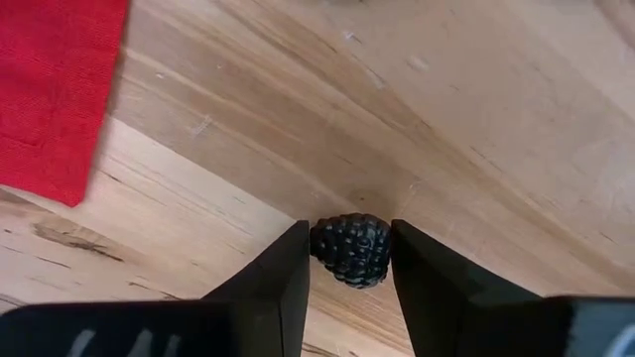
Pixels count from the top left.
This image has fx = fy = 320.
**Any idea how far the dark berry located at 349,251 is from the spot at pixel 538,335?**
The distance separating the dark berry located at 349,251 and the spot at pixel 538,335 is roughly 6.0 cm.

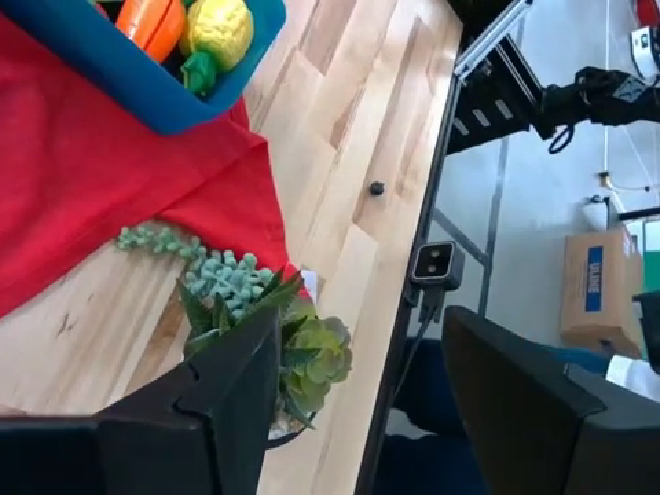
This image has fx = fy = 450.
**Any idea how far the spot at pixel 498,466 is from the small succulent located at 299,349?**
The distance separating the spot at pixel 498,466 and the small succulent located at 299,349 is roughly 18.3 cm.

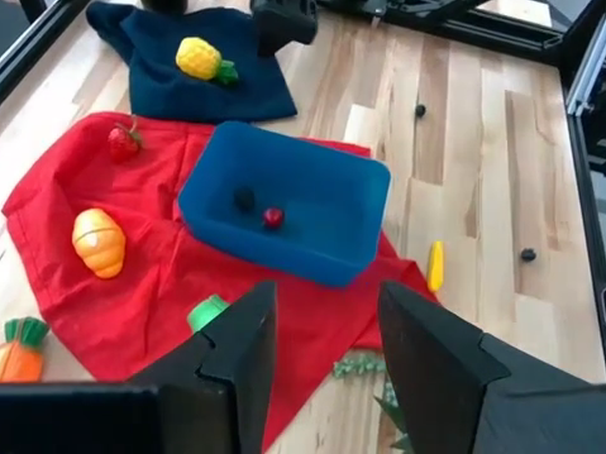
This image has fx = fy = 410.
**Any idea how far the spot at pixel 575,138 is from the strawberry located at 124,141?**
The distance separating the spot at pixel 575,138 and the strawberry located at 124,141 is roughly 61.2 cm.

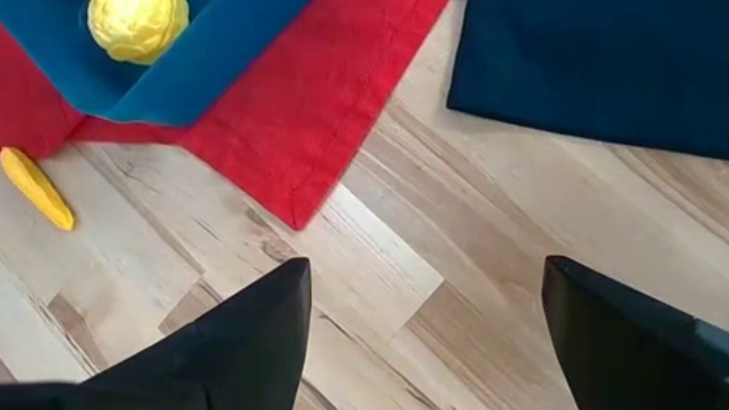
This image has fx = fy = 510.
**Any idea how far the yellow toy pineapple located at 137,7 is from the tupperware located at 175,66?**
The distance separating the yellow toy pineapple located at 137,7 and the tupperware located at 175,66 is roughly 4.6 cm.

